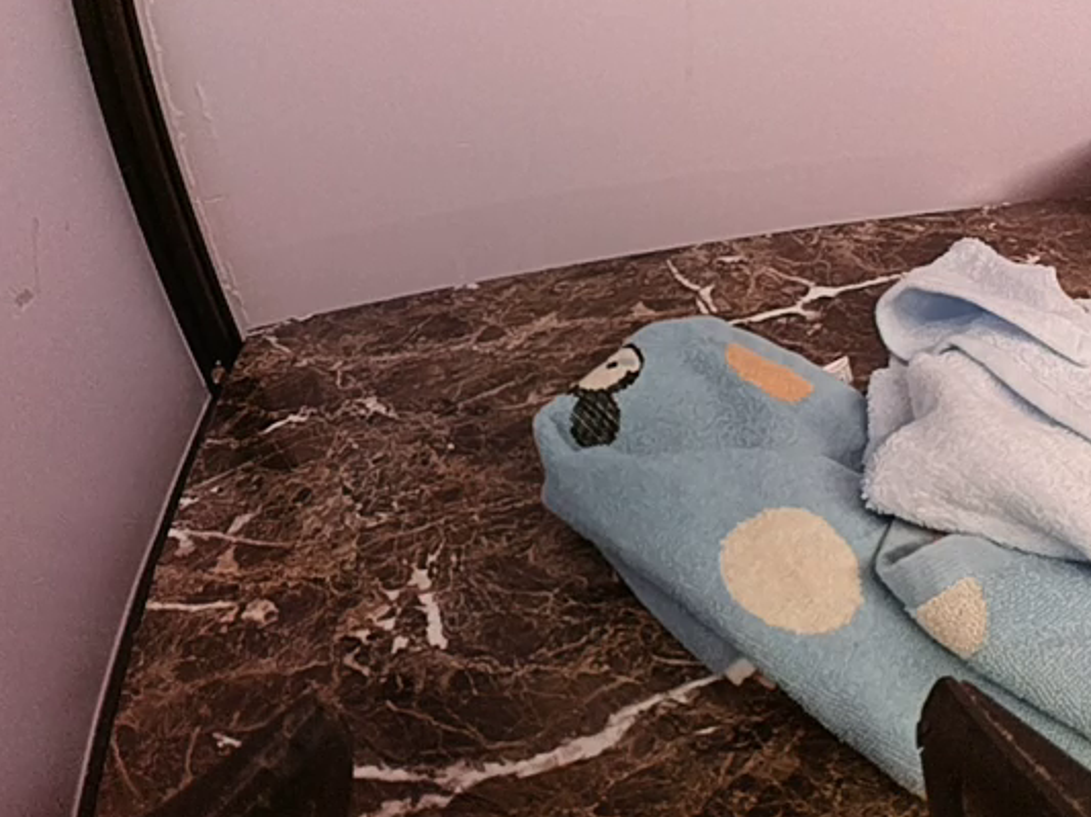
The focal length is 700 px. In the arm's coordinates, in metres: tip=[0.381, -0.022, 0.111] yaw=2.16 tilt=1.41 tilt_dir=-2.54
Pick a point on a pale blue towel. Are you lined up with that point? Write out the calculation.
Pale blue towel: pixel (713, 486)
Going straight down, the gripper lands: below the image
Error right in the image ≈ 0.022 m
Error up in the image ≈ 0.119 m
Image right, in the arm's axes = (cos(yaw), sin(yaw)) = (cos(2.16), sin(2.16)) = (-0.556, 0.831)
Image up, in the arm's axes = (-sin(yaw), cos(yaw)) = (-0.831, -0.556)
Move = error right × image right + error up × image up = 0.022 × (-0.556, 0.831) + 0.119 × (-0.831, -0.556) = (-0.111, -0.048) m
Target = tip + move = (0.381, -0.022) + (-0.111, -0.048) = (0.270, -0.070) m
Distance to move = √((-0.111)² + (-0.048)²) = 0.121 m
Lined up (within 0.02 m)? 0.121 ≥ 0.02, so no
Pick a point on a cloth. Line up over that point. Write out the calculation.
Cloth: pixel (1044, 424)
Going straight down, the gripper lands: below the image
Error right in the image ≈ 0.144 m
Error up in the image ≈ 0.123 m
Image right, in the arm's axes = (cos(yaw), sin(yaw)) = (cos(2.16), sin(2.16)) = (-0.556, 0.831)
Image up, in the arm's axes = (-sin(yaw), cos(yaw)) = (-0.831, -0.556)
Move = error right × image right + error up × image up = 0.144 × (-0.556, 0.831) + 0.123 × (-0.831, -0.556) = (-0.182, 0.051) m
Target = tip + move = (0.381, -0.022) + (-0.182, 0.051) = (0.199, 0.029) m
Distance to move = √((-0.182)² + 0.051²) = 0.189 m
Lined up before moving (within 0.02 m)? 0.189 ≥ 0.02, so no
